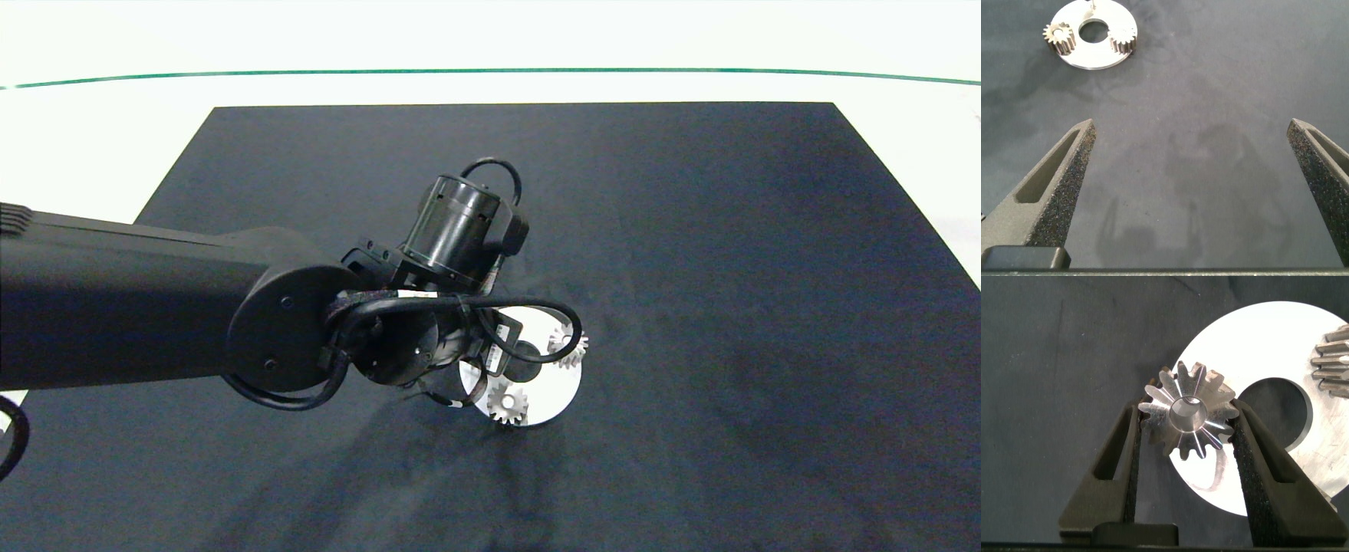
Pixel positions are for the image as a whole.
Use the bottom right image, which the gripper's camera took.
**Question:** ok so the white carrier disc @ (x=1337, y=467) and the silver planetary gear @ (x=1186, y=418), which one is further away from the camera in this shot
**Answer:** The farther one is the white carrier disc.

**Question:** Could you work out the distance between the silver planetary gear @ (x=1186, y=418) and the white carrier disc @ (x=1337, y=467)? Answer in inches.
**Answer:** About 4.5 inches.

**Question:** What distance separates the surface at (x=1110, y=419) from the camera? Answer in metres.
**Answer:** It's roughly 0.164 metres from the lens.

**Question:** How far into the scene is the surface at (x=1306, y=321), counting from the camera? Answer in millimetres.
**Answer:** Its depth is about 141 millimetres.

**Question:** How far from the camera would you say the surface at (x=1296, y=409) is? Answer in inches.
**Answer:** That's 6.2 inches.

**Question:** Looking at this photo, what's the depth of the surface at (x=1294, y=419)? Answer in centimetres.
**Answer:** Looks like 15.9 centimetres.

